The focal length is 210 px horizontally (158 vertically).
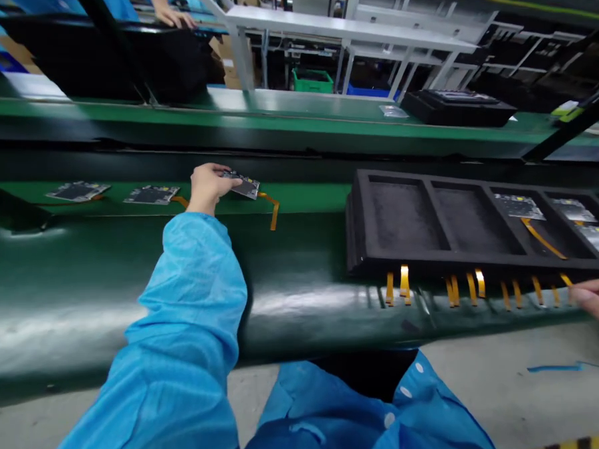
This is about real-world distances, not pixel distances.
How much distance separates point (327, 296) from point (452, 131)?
37.62 inches

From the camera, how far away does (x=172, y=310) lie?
269 mm

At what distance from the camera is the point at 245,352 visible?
34.8 centimetres

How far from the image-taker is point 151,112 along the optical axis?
0.836 meters

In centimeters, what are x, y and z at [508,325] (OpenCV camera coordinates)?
(38.7, 24.8, 33.5)

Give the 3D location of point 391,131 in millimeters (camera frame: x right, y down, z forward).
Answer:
(349, -460, 736)

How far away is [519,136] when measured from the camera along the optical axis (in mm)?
835

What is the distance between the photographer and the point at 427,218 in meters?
0.314

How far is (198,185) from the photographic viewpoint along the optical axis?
394 millimetres

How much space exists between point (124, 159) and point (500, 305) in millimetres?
987

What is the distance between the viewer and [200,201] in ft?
1.239

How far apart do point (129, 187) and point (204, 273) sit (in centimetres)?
40.6

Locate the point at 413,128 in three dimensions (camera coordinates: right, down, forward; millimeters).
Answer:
(452, -502, 767)

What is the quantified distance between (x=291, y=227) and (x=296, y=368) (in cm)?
39.4

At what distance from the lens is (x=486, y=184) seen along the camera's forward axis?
0.339 meters

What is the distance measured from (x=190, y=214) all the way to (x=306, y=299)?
0.266 m

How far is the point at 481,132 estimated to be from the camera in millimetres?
790
